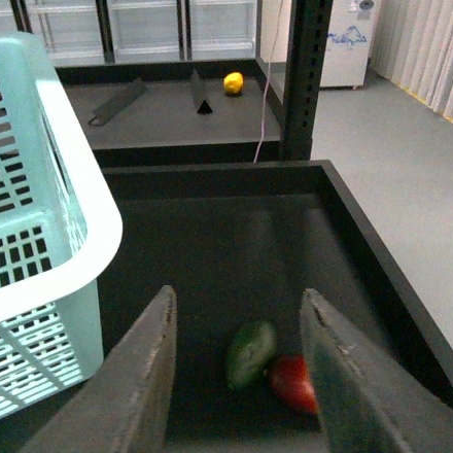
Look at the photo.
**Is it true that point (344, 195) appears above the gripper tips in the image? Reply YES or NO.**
YES

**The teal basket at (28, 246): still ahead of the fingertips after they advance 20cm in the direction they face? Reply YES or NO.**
YES

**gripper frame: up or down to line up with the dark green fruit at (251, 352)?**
down

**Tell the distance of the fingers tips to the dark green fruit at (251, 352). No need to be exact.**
43cm

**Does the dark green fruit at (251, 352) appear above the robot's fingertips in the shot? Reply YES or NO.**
NO

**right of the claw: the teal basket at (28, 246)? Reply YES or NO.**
NO

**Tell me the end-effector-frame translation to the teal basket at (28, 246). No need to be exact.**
left 19cm, down 18cm and forward 28cm

